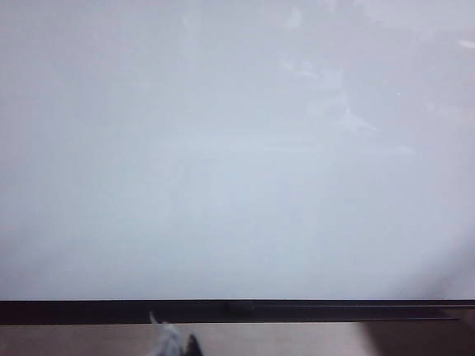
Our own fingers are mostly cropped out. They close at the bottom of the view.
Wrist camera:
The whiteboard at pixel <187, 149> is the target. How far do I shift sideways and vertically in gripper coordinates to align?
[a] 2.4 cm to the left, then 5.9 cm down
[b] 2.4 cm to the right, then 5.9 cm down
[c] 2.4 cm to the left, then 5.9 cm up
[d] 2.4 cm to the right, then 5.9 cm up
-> [a] 2.4 cm to the left, then 5.9 cm down
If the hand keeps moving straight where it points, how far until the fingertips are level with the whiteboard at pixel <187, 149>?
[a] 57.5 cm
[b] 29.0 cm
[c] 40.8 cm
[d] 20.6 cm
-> [b] 29.0 cm
